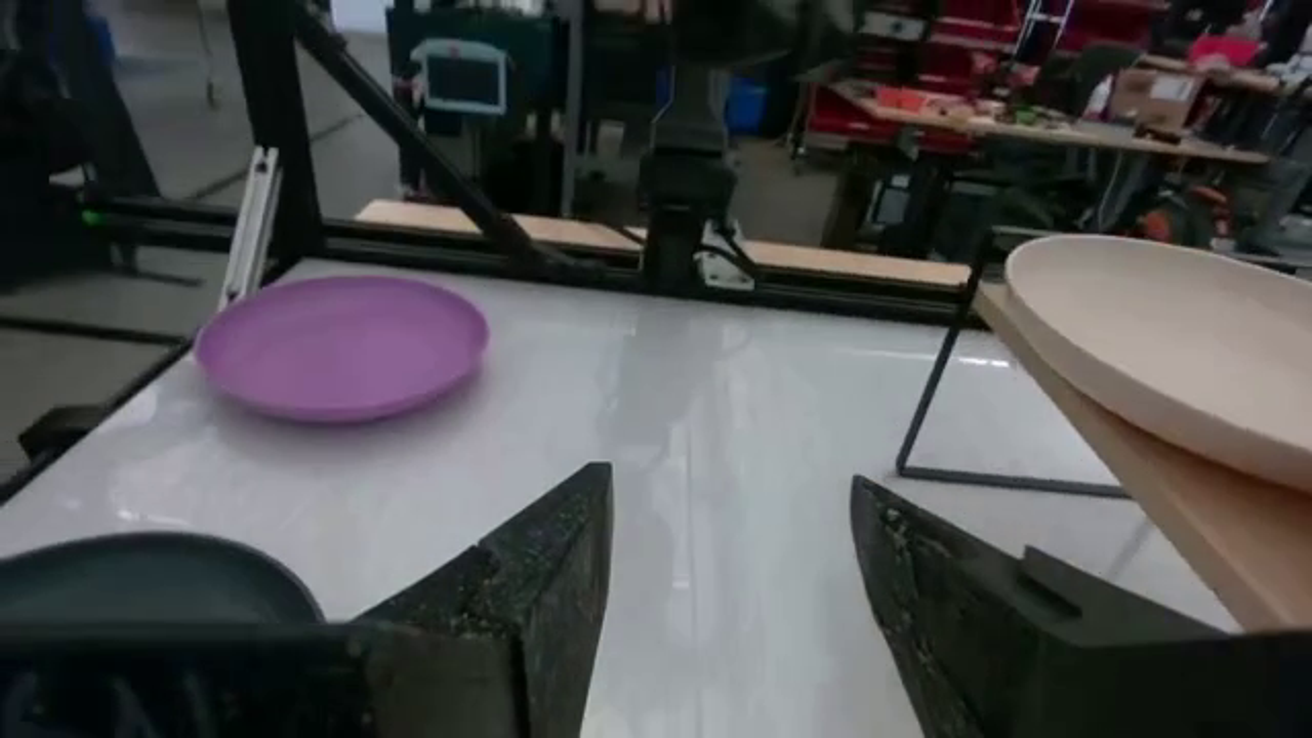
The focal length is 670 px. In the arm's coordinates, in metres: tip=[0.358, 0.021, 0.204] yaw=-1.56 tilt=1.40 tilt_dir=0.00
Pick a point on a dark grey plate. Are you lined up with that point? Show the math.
Dark grey plate: pixel (134, 577)
Spot straight below the gripper: below the picture
Offset right in the picture ≈ -0.228 m
Offset up in the picture ≈ 0.117 m
Picture right, in the arm's axes = (cos(yaw), sin(yaw)) = (cos(-1.56), sin(-1.56)) = (0.011, -1.000)
Picture up, in the arm's axes = (-sin(yaw), cos(yaw)) = (1.000, 0.011)
Move = offset right × picture right + offset up × picture up = -0.228 × (0.011, -1.000) + 0.117 × (1.000, 0.011) = (0.114, 0.229) m
Target = tip + move = (0.358, 0.021) + (0.114, 0.229) = (0.472, 0.250) m
Distance to move = √(0.114² + 0.229²) = 0.256 m
Lined up (within 0.02 m)? 0.256 ≥ 0.02, so no
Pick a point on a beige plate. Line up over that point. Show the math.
Beige plate: pixel (1169, 326)
Spot straight below the gripper: below the picture
Offset right in the picture ≈ 0.257 m
Offset up in the picture ≈ 0.219 m
Picture right, in the arm's axes = (cos(yaw), sin(yaw)) = (cos(-1.56), sin(-1.56)) = (0.011, -1.000)
Picture up, in the arm's axes = (-sin(yaw), cos(yaw)) = (1.000, 0.011)
Move = offset right × picture right + offset up × picture up = 0.257 × (0.011, -1.000) + 0.219 × (1.000, 0.011) = (0.222, -0.255) m
Target = tip + move = (0.358, 0.021) + (0.222, -0.255) = (0.580, -0.234) m
Distance to move = √(0.222² + (-0.255)²) = 0.338 m
Lined up before moving (within 0.02 m)? 0.338 ≥ 0.02, so no
